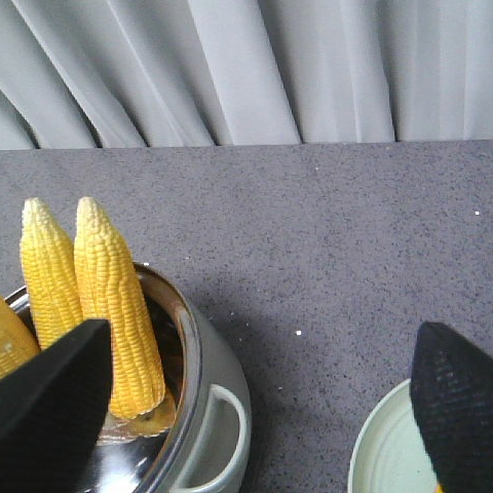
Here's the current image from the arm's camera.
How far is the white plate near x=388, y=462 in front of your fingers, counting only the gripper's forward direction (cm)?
21 cm

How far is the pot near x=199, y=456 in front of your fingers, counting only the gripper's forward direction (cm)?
16 cm

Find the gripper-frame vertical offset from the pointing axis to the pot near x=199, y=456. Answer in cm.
down: 18 cm

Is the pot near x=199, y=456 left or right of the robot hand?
left

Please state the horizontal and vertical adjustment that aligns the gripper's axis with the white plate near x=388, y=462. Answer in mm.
right: 98 mm / down: 240 mm

